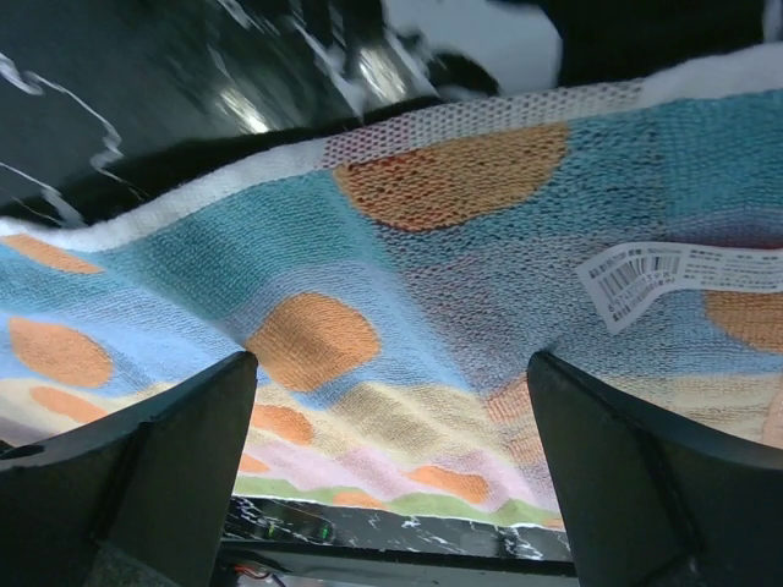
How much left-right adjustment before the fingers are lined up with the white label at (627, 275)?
55 millimetres right

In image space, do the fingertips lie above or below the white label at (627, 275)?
below

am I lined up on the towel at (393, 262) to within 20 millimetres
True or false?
false

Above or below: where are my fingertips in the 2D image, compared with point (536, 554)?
above

